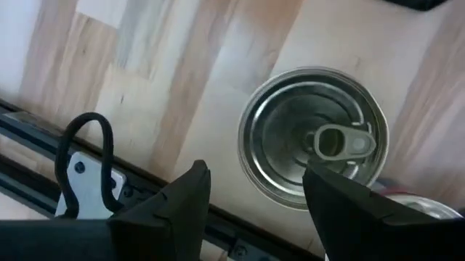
How much is the distance from the gold-lidded tin at (x=313, y=136) to the surface at (x=177, y=49) (cm)? A rough figure will do. Don't use digits. twelve centimetres
How much is the distance from the surface at (x=57, y=241) to the surface at (x=139, y=166) (cm)? A rough figure will do. Don't use digits. seventeen centimetres
How much is the distance from the surface at (x=437, y=66) to the surface at (x=369, y=43) (cm)? A rough figure will do. Don't use digits. four centimetres
If you measured from the camera, how much farther would the gold-lidded tin at (x=313, y=136) be than the surface at (x=327, y=235) (cm)? A rough figure will do. Don't use digits. seven centimetres
Would you say the surface at (x=329, y=225) or the surface at (x=437, y=66) is farther from the camera? the surface at (x=437, y=66)
What depth would a depth sensor at the camera report for the surface at (x=57, y=241) (cm)? A rough figure will do. Don't use digits. four centimetres
please estimate depth for the surface at (x=369, y=43)
Use cm. A rough figure will do. Don't use digits. fifteen centimetres
